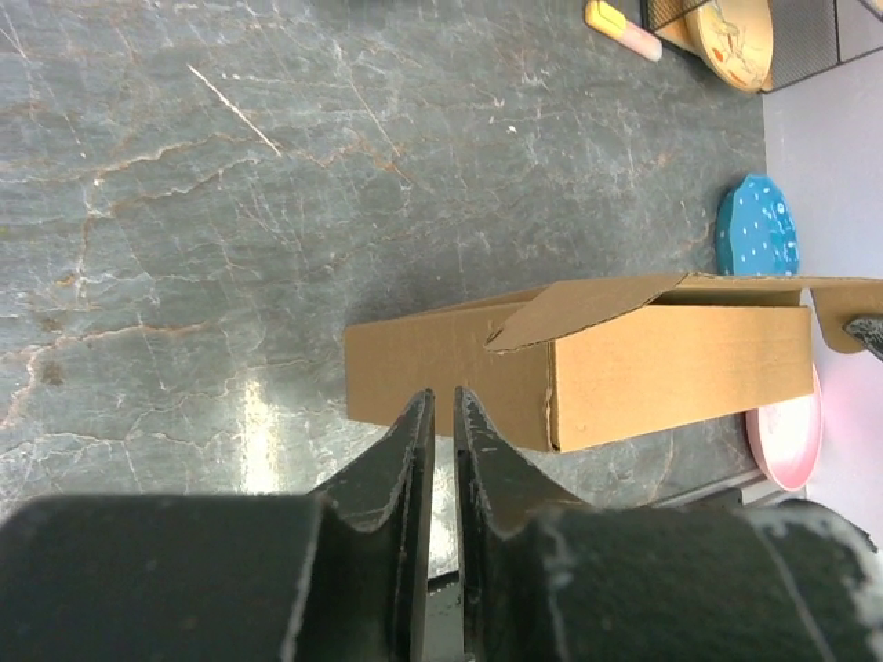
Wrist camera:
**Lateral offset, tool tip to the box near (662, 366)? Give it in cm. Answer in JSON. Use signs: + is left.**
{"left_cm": -10.3}

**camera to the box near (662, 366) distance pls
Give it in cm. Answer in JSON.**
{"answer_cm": 25.6}

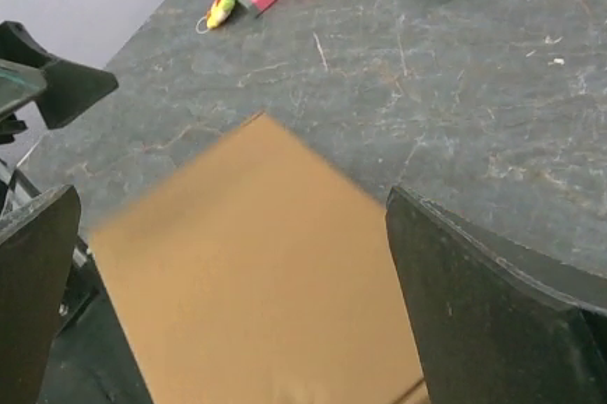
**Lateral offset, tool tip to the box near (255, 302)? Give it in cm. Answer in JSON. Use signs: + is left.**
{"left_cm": -1.3}

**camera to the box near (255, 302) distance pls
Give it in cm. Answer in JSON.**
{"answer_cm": 33.7}

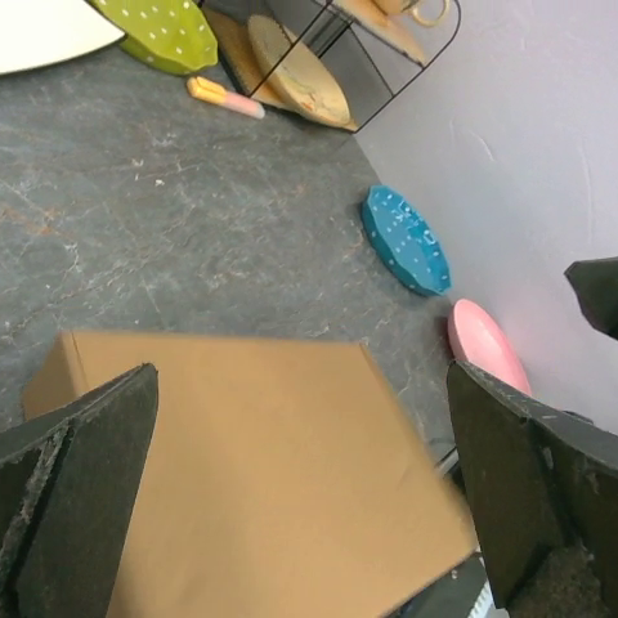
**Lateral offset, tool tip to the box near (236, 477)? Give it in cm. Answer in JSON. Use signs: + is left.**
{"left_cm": 3.5}

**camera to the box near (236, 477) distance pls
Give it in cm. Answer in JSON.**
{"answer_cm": 26.3}

